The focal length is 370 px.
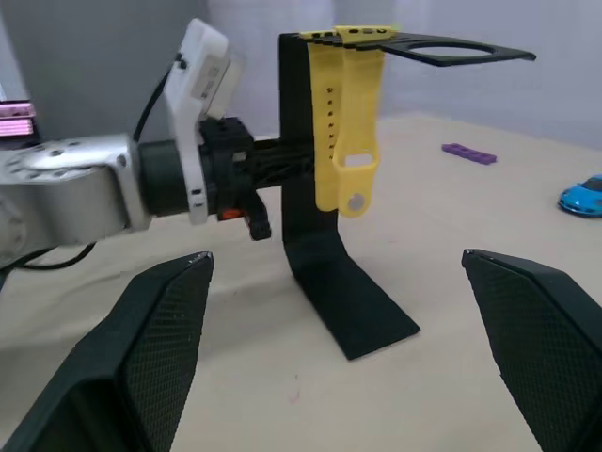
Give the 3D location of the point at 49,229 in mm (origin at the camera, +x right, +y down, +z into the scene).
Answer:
(-134, 2, 196)

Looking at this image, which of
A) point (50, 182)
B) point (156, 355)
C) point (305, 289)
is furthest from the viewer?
point (305, 289)

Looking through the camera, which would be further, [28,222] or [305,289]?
[305,289]

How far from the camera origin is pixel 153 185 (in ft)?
0.711

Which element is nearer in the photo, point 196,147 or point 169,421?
point 169,421

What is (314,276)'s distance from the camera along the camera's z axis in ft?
0.988

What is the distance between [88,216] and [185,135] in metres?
0.067

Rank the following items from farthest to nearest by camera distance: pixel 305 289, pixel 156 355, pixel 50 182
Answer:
pixel 305 289
pixel 50 182
pixel 156 355

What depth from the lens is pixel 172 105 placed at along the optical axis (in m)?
0.207

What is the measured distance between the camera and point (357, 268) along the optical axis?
0.308 meters

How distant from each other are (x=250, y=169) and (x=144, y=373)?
18.0 cm

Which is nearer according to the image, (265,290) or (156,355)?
(156,355)

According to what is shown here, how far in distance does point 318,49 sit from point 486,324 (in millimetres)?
160

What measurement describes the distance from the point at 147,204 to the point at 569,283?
0.209m

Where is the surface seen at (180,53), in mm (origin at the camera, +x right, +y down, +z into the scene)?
(-68, -97, 209)

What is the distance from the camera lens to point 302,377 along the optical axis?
8.66 inches

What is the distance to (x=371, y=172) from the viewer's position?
22.5 cm

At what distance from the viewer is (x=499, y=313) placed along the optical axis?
0.085 meters

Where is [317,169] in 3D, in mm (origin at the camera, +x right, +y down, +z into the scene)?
(10, -35, 230)

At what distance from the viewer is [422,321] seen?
10.13 inches

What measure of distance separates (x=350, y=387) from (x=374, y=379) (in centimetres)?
1.6

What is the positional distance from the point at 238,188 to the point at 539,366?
0.186 m

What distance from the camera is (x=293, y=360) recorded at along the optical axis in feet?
0.759
